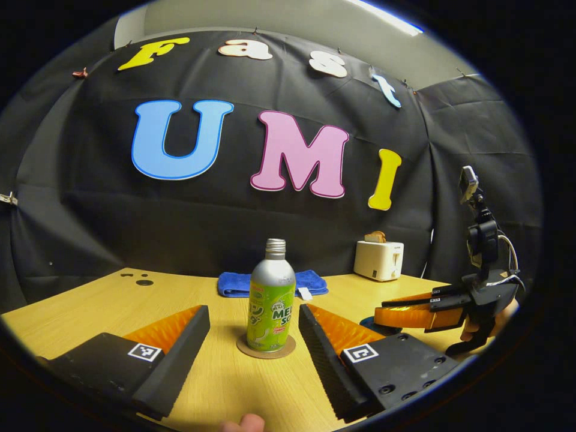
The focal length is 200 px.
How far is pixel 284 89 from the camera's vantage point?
56.5 cm

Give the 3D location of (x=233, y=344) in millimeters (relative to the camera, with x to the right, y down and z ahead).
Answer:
(-73, 216, 220)

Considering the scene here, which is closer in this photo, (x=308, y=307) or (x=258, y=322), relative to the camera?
(x=308, y=307)

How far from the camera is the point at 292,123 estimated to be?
58.4 cm

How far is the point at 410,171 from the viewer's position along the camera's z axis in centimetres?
81.8

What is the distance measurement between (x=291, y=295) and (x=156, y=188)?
1.649ft

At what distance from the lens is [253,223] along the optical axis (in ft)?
1.90

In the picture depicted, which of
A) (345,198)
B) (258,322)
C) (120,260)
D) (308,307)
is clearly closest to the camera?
(308,307)

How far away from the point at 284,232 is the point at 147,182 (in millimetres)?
465

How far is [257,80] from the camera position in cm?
52.9

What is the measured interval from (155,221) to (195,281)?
240 millimetres

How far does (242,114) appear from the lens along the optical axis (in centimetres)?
52.9

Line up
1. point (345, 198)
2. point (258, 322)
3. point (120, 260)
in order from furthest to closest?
1. point (345, 198)
2. point (120, 260)
3. point (258, 322)

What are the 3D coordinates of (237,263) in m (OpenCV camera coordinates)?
(-0.155, 0.169, 0.574)

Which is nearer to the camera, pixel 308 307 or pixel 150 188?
pixel 308 307

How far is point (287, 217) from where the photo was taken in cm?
61.9

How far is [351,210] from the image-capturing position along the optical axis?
722 millimetres

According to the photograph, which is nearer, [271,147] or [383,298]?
[383,298]

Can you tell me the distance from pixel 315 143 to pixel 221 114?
329 mm

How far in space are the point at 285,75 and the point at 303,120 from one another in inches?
9.89

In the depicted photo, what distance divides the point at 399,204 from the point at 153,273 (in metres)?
1.05

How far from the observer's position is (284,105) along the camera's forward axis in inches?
22.54

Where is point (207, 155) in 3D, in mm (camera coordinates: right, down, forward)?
(-225, -202, 501)
